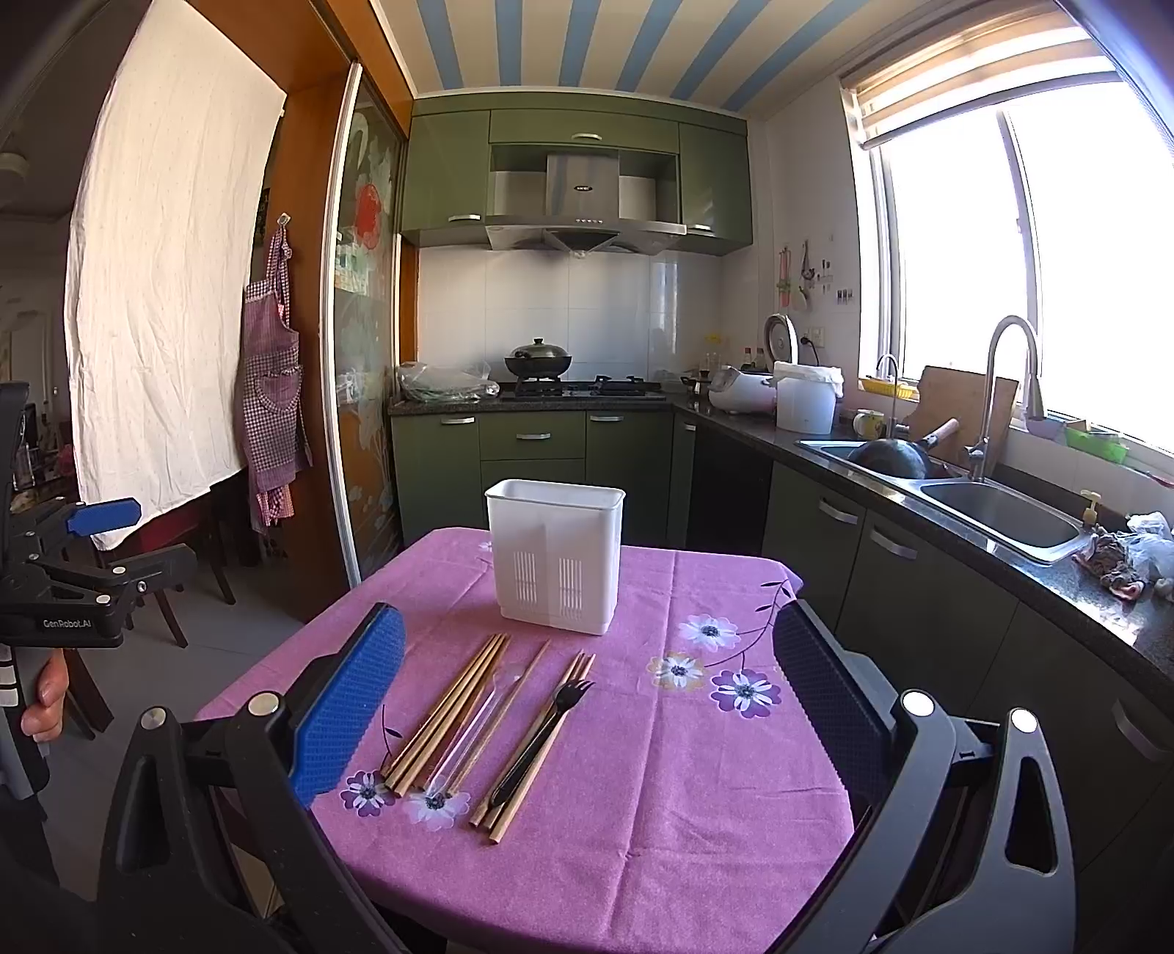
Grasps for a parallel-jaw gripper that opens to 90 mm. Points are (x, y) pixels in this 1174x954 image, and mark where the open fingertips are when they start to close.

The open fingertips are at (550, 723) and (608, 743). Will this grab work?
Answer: No

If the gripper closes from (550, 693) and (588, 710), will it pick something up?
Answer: Yes

